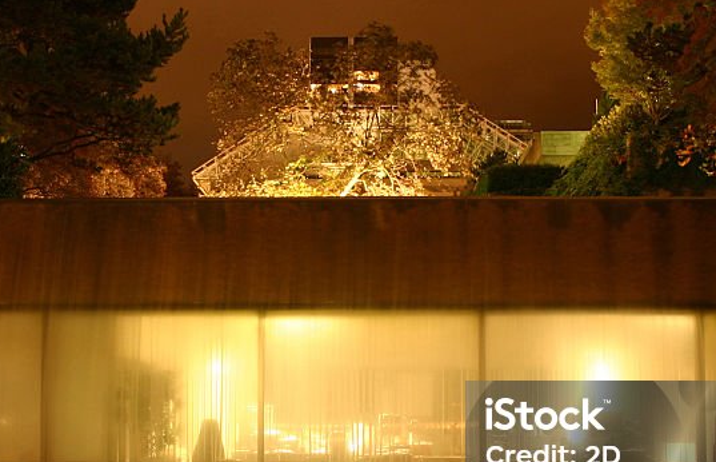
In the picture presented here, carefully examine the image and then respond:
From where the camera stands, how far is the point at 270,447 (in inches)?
618

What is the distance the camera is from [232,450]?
15.7m

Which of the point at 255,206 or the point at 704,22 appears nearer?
the point at 255,206

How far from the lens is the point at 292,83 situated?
109 ft

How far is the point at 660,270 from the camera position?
51.7 ft

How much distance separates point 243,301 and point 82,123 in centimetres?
1285

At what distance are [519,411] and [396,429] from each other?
1547mm

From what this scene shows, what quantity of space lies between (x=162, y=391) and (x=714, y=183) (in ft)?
82.5

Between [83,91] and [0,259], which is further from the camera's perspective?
[83,91]

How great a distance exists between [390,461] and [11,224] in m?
5.63

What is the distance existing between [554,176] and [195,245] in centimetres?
2949

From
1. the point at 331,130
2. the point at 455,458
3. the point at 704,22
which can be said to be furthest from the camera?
the point at 331,130

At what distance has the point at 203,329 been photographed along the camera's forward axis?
52.2 feet

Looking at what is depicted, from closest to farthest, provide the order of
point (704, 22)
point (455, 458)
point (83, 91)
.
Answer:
point (455, 458)
point (704, 22)
point (83, 91)

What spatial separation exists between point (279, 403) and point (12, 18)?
12.1 meters

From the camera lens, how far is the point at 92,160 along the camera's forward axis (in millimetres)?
30540

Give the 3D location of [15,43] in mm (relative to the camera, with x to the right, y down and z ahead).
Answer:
(-6970, -3805, 25866)

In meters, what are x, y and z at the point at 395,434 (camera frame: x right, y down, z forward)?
(0.47, 2.54, 15.75)

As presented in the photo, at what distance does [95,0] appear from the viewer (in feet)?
83.7

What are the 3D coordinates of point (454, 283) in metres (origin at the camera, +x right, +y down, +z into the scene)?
(1.19, 0.66, 15.78)

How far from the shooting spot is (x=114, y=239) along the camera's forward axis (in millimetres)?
15966

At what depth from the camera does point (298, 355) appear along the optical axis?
52.0 ft

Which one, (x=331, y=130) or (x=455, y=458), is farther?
(x=331, y=130)
